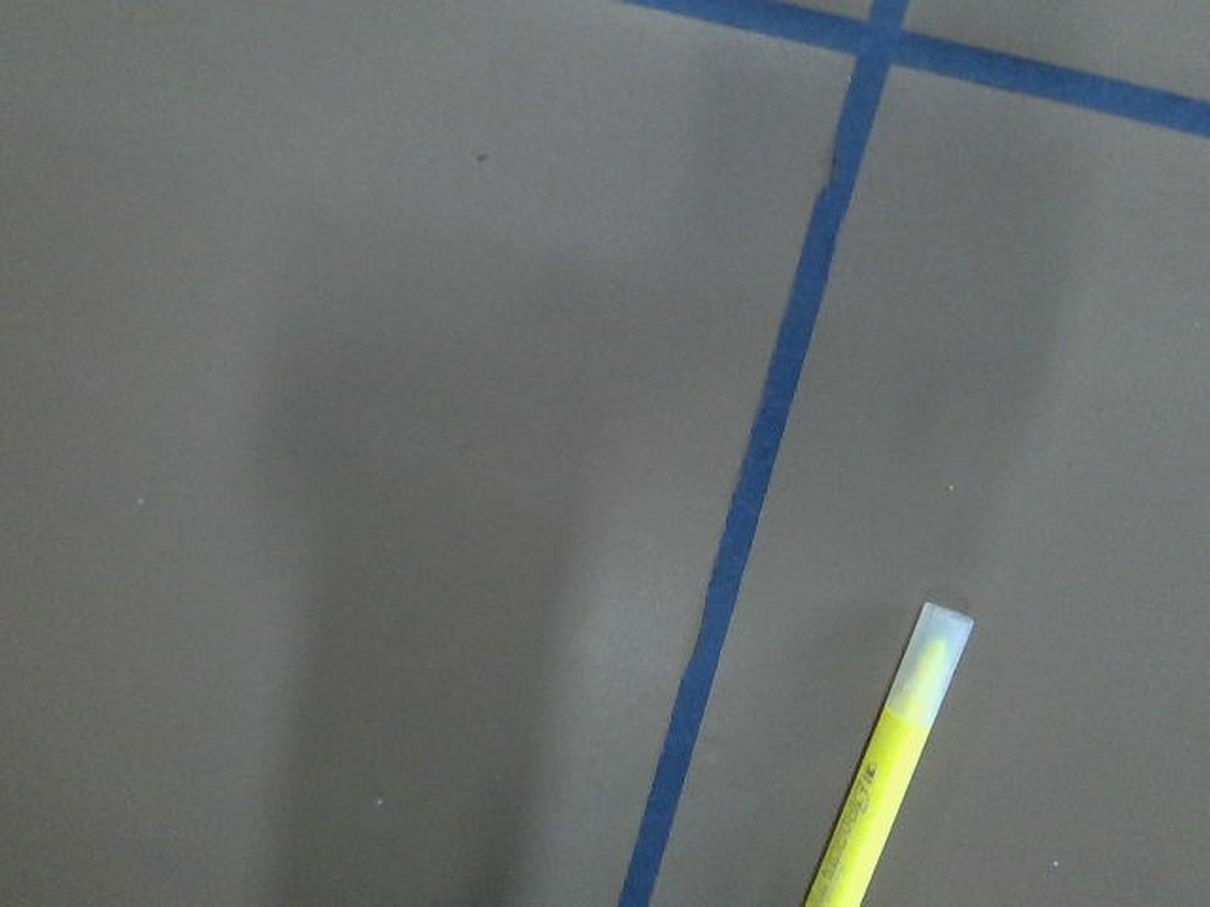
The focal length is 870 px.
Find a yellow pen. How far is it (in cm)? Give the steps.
Location: (942, 632)
Edge pixels: (864, 752), (911, 771)
Apparent span = sqrt((911 - 864)^2 + (771 - 752)^2) = 51 px
True span ≈ 1.6 cm
Depth = focal length * true span / apparent span = 870 * 1.6 / 51 = 27.3 cm
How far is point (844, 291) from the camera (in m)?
0.270
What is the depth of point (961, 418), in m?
0.271
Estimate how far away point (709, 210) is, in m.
0.271
